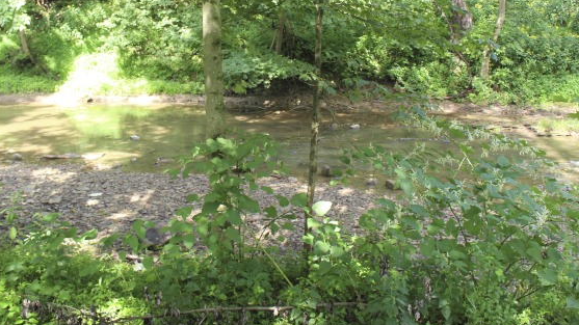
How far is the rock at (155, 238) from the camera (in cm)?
492.2
